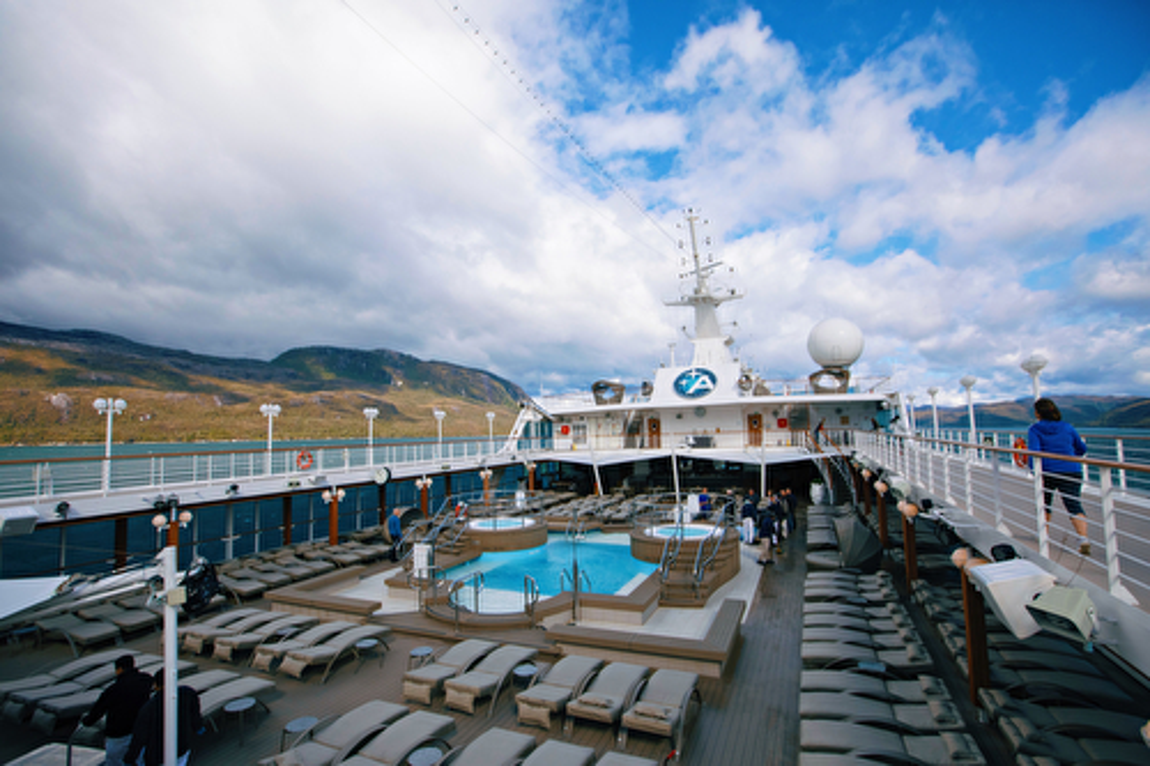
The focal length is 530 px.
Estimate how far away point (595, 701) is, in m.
5.31
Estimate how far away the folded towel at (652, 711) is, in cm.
508.4
